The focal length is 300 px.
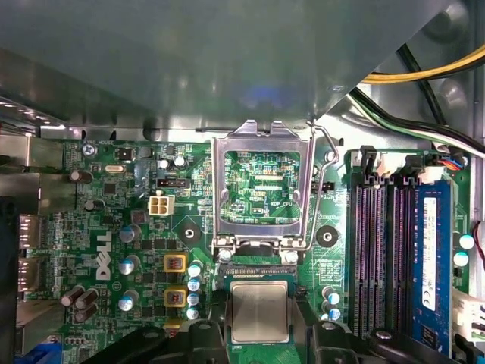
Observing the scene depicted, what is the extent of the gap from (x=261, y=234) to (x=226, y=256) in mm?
22

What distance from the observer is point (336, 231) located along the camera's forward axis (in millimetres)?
165

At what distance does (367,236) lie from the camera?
162 mm

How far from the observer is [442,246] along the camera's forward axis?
137 mm

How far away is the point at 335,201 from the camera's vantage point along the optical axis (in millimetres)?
166

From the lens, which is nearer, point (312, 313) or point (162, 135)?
point (312, 313)

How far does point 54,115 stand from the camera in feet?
0.482

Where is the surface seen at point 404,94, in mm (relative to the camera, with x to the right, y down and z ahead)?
(96, -54, 177)

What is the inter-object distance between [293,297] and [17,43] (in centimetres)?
14.6

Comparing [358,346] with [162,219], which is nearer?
[358,346]

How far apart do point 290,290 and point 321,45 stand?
125 mm

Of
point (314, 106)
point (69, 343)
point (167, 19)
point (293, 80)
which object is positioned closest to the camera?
point (167, 19)

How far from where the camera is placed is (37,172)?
13.4cm

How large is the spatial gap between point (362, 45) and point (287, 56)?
18 millimetres

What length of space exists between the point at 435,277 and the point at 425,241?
1.8 cm

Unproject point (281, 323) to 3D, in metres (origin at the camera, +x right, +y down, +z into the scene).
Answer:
(0.020, 0.072, 0.155)

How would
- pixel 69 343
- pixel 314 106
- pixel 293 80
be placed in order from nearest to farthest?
pixel 293 80 → pixel 314 106 → pixel 69 343

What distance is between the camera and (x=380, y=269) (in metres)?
0.160

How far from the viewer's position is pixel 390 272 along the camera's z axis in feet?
0.525

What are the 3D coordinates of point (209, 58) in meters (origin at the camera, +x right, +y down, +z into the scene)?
(-0.009, -0.033, 0.079)

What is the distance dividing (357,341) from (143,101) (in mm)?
120

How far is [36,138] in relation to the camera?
142mm

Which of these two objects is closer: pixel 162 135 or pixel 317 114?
pixel 317 114
